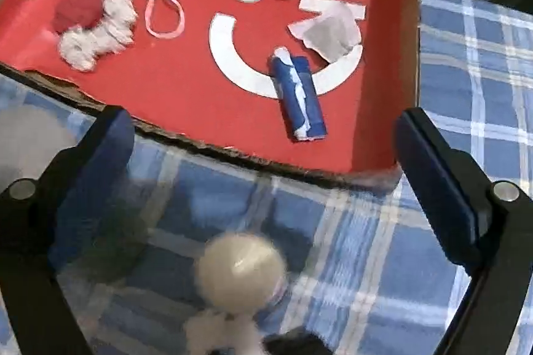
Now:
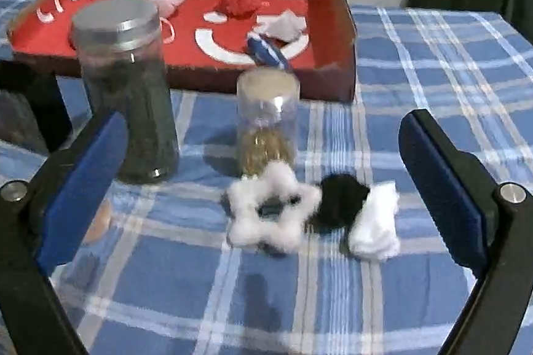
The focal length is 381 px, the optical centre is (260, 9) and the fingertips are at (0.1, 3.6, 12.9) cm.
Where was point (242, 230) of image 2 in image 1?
out of view
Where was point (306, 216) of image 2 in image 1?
out of view
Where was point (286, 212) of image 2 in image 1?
out of view
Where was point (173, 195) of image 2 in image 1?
[129, 301]
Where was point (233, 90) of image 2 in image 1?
[230, 160]
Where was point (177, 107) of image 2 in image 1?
[156, 171]
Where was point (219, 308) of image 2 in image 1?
out of view
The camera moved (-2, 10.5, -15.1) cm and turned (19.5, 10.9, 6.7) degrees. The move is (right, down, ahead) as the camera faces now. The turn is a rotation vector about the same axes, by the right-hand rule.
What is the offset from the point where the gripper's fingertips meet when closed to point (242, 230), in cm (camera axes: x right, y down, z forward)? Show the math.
Same point in image 1: out of view, so can't triangulate
Depth by eye ≈ 20.1 cm
Right of the camera ≈ -1.1 cm
Down from the camera ≈ 13.3 cm
From the fingertips = (right, down, depth) − fingertips = (-1.1, 13.3, 20.1) − (0.1, 3.6, 12.9) = (-1.2, 9.7, 7.2) cm
Would the fingertips close on that exact spot? no
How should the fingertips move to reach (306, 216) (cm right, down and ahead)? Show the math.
Same point in image 1: out of view, so can't triangulate
Depth by eye ≈ 20.1 cm
Right of the camera ≈ 2.7 cm
Down from the camera ≈ 12.3 cm
From the fingertips = (right, down, depth) − fingertips = (2.7, 12.3, 20.1) − (0.1, 3.6, 12.9) = (2.6, 8.7, 7.2) cm
Would the fingertips close on that exact spot? no
